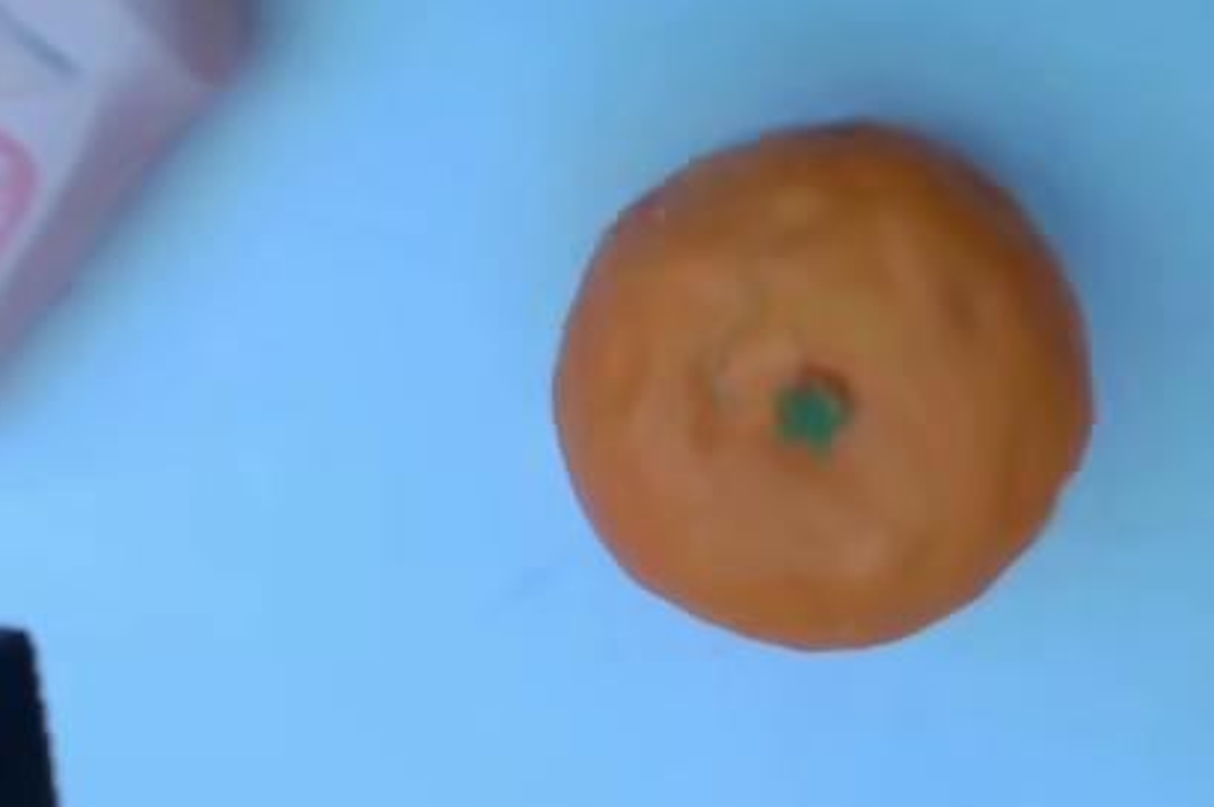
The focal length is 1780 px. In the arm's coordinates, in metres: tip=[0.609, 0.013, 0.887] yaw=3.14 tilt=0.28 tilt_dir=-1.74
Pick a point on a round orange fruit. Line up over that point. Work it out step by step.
Round orange fruit: pixel (820, 384)
Spot straight below the gripper: (658, 394)
Gap right in the picture ~ 0.020 m
Gap up in the picture ~ 0.002 m
Picture right, in the arm's axes = (cos(yaw), sin(yaw)) = (cos(3.14), sin(3.14)) = (-1.000, 0.002)
Picture up, in the arm's axes = (-sin(yaw), cos(yaw)) = (-0.002, -1.000)
Move = gap right * picture right + gap up * picture up = 0.020 * (-1.000, 0.002) + 0.002 * (-0.002, -1.000) = (-0.020, -0.002) m
Target = tip + move = (0.609, 0.013) + (-0.020, -0.002) = (0.589, 0.011) m
Length of the move = sqrt((-0.020)**2 + (-0.002)**2) = 0.02010 m
Already lined up (within 0.02 m)? 0.02010 >= 0.02, so no
